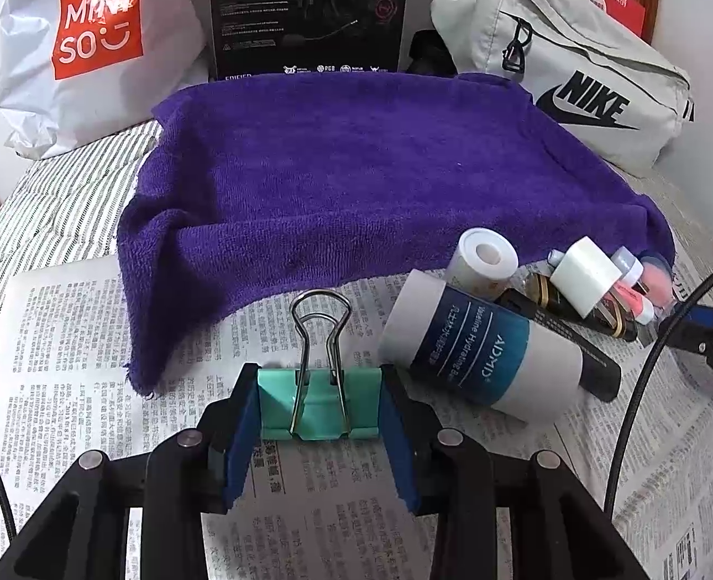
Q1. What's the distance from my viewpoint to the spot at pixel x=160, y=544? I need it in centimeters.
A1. Maybe 3.9 centimeters.

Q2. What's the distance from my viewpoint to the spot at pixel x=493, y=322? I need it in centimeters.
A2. Maybe 10.9 centimeters.

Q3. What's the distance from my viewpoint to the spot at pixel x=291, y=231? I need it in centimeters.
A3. Maybe 12.5 centimeters.

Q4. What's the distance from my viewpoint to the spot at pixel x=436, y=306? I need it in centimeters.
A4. Maybe 11.1 centimeters.

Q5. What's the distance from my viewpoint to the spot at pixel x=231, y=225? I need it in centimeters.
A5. Maybe 12.0 centimeters.

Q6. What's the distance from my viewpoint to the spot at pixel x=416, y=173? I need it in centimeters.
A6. Maybe 21.5 centimeters.

